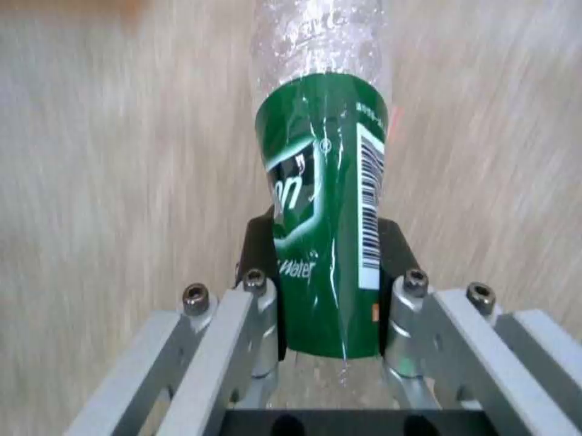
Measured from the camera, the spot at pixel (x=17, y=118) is 28 centimeters away.
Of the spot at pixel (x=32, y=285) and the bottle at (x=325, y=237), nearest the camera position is the bottle at (x=325, y=237).
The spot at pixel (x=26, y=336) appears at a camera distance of 21 centimeters.
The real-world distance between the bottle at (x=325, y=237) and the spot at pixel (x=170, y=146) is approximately 21 centimeters.
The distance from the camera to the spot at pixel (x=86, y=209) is 24 centimeters.
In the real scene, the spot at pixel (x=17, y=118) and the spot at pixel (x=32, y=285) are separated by 14 centimeters, point to point.
